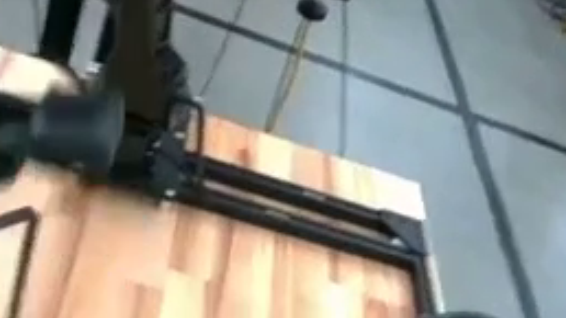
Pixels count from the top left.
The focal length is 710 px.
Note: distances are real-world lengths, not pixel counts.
Question: What distance separates point (x=345, y=18) from point (x=213, y=7)?
Answer: Just about 2.5 ft.

Question: I'd like the distance from the camera to point (x=463, y=49).
Answer: Roughly 12.9 ft from the viewpoint.

Question: For this image, determine the depth of point (x=345, y=18).
Answer: Point (x=345, y=18) sits about 11.9 ft away.

Question: Next: depth of point (x=426, y=91) minus depth of point (x=470, y=244).
Answer: By about 2.7 ft.

Question: From where the camera stands, is point (x=93, y=183) or point (x=213, y=7) closer?
Answer: Point (x=93, y=183) is closest.

Question: Give the depth of point (x=402, y=110) relative to the camera.
Answer: About 10.3 ft from the camera.

